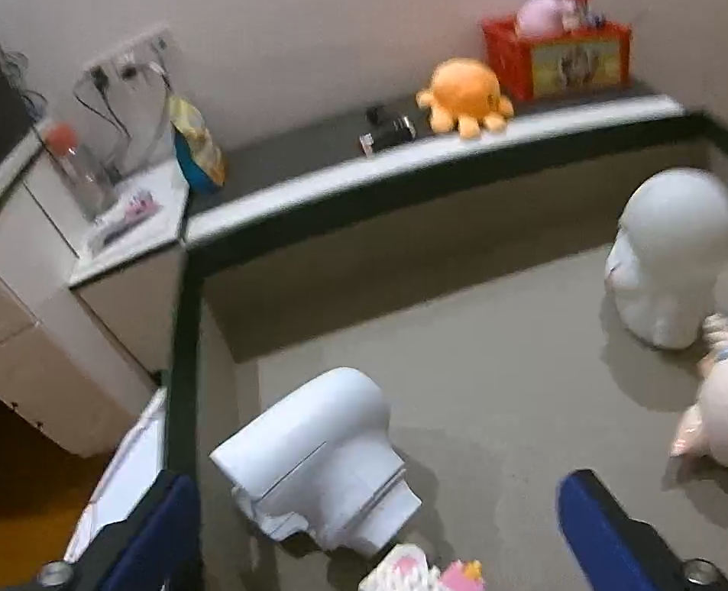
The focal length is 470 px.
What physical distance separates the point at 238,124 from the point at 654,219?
3.817 feet

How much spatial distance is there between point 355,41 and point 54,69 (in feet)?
2.52

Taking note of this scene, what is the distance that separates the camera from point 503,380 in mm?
179

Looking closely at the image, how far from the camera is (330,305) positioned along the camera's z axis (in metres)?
0.22

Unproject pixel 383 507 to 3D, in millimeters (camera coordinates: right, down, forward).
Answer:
(6, 61, 127)

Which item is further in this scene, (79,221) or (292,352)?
(79,221)

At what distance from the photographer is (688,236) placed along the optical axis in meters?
0.13

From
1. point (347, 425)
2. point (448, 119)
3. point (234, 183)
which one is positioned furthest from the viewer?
point (234, 183)

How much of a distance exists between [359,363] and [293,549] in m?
0.08

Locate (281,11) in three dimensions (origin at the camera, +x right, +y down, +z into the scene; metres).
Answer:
(-0.195, -0.677, 0.961)

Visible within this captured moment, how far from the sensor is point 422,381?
7.42 inches

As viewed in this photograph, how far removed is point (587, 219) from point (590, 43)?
3.195 feet

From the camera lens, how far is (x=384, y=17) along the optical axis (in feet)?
3.33

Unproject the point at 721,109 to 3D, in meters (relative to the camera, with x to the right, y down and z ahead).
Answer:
(1.310, -0.736, 1.277)

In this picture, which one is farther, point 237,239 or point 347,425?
point 237,239

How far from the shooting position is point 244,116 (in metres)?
1.13

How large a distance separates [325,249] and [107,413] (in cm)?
103.2

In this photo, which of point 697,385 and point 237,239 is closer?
point 697,385

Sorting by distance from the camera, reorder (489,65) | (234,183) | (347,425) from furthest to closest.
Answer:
1. (489,65)
2. (234,183)
3. (347,425)

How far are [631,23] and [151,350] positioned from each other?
1.63 meters

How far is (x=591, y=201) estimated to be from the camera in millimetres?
213

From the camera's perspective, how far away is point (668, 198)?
136mm

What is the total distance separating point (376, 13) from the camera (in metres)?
1.00
